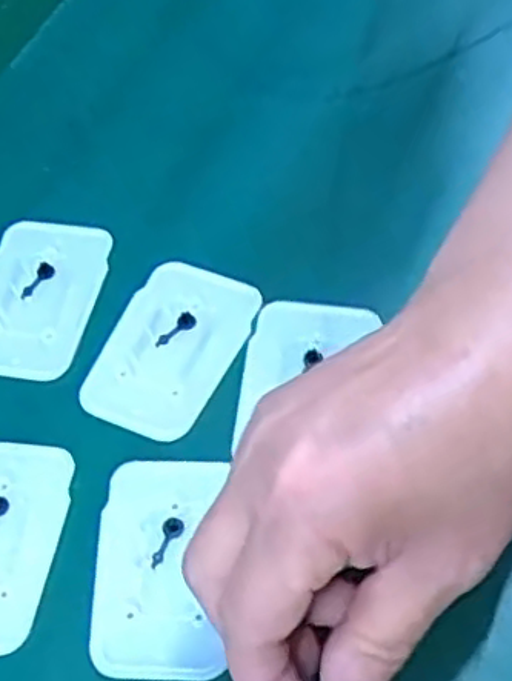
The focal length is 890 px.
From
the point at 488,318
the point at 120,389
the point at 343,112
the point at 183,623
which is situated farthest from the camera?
the point at 343,112

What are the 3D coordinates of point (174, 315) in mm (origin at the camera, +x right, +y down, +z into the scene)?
(-30, -9, 324)

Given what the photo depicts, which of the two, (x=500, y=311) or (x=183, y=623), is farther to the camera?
(x=183, y=623)

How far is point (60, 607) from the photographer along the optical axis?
267 millimetres

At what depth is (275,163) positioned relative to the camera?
1.228 ft

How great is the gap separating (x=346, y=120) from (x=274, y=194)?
48 mm

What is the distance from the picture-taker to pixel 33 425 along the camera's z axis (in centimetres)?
30.3

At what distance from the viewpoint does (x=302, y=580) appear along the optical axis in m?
0.200

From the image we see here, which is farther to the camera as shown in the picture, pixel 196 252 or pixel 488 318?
pixel 196 252

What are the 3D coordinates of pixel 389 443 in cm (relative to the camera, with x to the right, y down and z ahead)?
(3.0, 2.3, 20.1)

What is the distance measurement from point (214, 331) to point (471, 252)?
112 millimetres

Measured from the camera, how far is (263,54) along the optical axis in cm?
41.4

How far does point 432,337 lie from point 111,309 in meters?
0.145

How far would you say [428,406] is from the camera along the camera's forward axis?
20.4 centimetres

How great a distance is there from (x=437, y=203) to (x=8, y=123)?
0.189m

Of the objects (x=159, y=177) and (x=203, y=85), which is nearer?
(x=159, y=177)

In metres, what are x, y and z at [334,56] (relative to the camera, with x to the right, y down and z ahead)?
(0.035, -0.125, 0.406)

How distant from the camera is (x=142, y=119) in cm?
39.2

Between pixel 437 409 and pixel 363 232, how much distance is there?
0.498 feet

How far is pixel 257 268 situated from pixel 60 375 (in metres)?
0.083

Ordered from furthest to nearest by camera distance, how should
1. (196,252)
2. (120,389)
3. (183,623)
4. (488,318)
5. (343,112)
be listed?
1. (343,112)
2. (196,252)
3. (120,389)
4. (183,623)
5. (488,318)

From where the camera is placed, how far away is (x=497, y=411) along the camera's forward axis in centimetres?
20.6

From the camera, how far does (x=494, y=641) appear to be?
0.842 feet
